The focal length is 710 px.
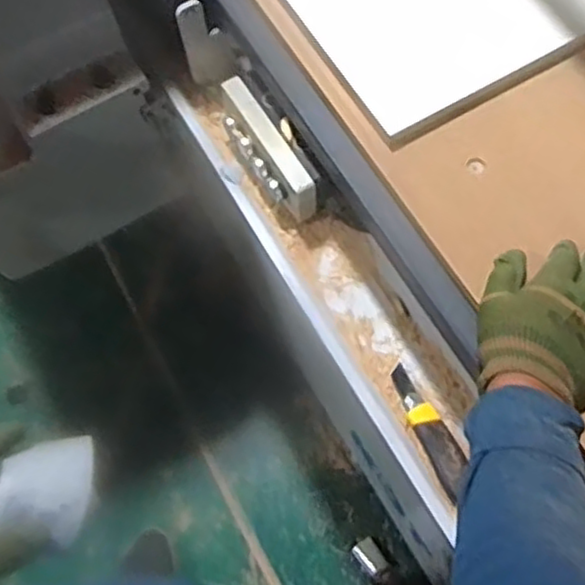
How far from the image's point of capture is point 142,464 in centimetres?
154.2

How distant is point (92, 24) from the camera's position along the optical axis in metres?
0.851

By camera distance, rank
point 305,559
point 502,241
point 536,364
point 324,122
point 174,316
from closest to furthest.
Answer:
point 536,364
point 502,241
point 324,122
point 305,559
point 174,316

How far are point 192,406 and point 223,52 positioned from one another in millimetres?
906

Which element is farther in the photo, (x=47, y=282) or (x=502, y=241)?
(x=47, y=282)

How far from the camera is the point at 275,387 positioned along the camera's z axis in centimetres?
155.2

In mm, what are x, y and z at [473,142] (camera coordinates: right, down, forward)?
(177, -147, 691)

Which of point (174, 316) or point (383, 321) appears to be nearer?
point (383, 321)

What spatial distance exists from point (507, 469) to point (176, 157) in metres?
0.701

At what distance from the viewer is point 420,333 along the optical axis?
79.0cm

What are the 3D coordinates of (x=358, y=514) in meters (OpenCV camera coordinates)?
(0.137, 0.459, 1.470)

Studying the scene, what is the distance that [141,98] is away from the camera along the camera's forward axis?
89.4 centimetres

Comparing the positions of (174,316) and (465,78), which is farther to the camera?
(174,316)

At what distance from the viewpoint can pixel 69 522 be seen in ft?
1.664

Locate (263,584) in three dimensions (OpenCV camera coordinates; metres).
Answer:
(-0.058, 0.583, 1.421)

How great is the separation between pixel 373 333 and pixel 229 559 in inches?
33.60

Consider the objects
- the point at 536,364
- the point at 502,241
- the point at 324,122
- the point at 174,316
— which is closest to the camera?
the point at 536,364

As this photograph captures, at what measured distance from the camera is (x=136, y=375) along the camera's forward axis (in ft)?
5.320

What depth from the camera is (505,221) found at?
670 mm

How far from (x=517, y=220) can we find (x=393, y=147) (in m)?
0.138

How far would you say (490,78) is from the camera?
71.1cm

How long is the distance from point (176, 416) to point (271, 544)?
0.343 m

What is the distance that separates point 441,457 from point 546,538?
295 mm
